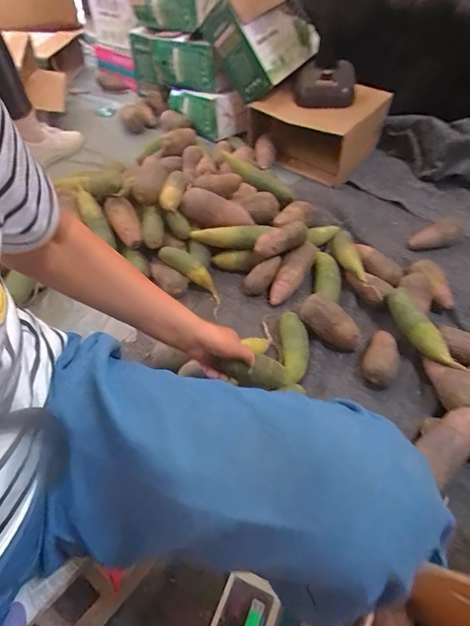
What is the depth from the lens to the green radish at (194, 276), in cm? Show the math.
Edges: (157, 253), (219, 299)
Physical size across the line of sight ≈ 18.4 cm
Apparent size = √((219 − 157)² + (299 − 253)²) = 77 px
Focal length ≈ 370 px
Distance = focal length × physical size ÷ apparent size = 370 × 18.4 ÷ 77 = 88.4 cm
